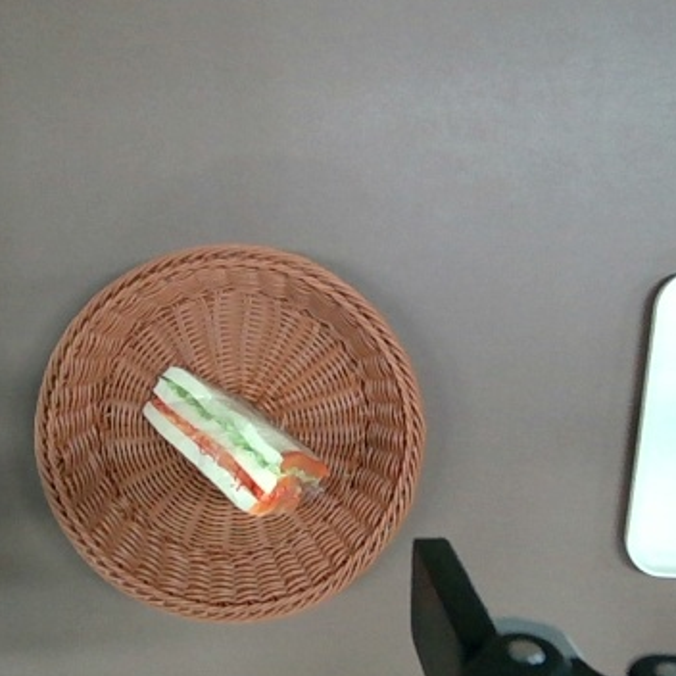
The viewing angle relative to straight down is 11°.
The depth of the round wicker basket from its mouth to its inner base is 42 mm.
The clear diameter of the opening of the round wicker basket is 274 mm.
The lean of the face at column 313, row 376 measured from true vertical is 89°.
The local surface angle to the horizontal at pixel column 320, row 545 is 49°.
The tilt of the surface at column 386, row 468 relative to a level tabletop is 53°.
